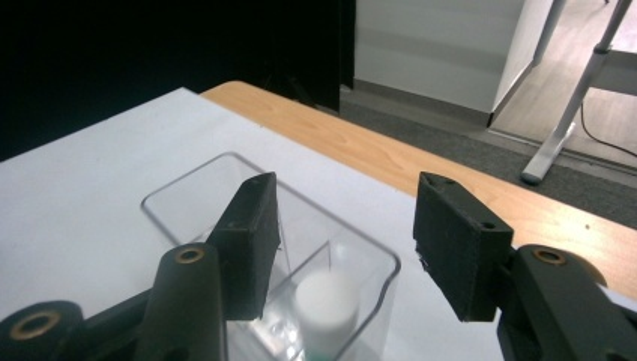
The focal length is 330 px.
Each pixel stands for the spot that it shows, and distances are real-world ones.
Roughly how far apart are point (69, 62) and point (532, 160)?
5.067 feet

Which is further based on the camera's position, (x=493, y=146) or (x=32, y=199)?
(x=493, y=146)

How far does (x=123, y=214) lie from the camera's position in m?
0.316

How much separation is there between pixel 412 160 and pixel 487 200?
92 mm

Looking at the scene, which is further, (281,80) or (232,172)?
(281,80)

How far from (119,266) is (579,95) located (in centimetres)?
158.0

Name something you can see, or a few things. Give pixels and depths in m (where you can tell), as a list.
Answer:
- box (187,197): 0.188 m
- white cap (326,301)

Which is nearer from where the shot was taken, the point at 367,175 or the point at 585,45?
the point at 367,175

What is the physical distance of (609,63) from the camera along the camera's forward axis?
3.732 feet

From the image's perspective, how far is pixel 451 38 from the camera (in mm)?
1463

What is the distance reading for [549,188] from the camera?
121.4 centimetres

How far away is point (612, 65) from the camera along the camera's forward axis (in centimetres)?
113.7

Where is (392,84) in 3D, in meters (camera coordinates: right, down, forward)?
(0.410, -0.520, 1.787)

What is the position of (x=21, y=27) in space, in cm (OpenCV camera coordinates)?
(-61.1, -31.4, 67.2)

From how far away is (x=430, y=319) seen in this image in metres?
0.214

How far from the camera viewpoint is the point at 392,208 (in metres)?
0.304

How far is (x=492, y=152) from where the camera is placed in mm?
1418

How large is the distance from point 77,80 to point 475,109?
5.079 ft
